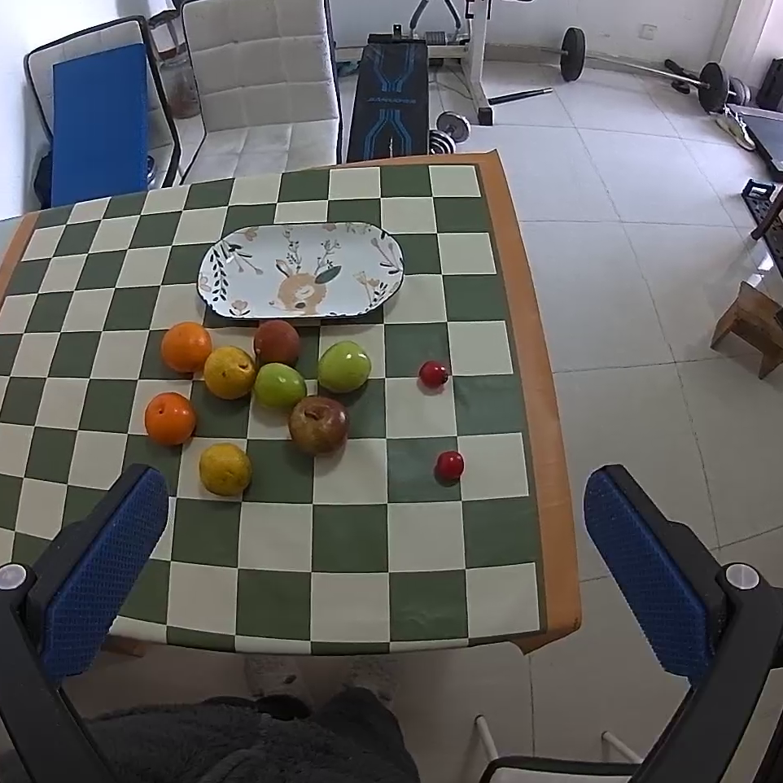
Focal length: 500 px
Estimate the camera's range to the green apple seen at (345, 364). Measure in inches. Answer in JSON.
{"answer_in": 21.7}
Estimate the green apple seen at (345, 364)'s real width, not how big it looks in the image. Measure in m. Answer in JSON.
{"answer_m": 0.060}
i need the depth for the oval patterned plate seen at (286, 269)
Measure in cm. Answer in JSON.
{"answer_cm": 66.5}
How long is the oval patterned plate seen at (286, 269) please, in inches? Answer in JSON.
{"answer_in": 10.8}
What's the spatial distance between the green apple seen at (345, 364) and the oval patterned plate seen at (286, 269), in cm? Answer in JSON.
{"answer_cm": 18.5}
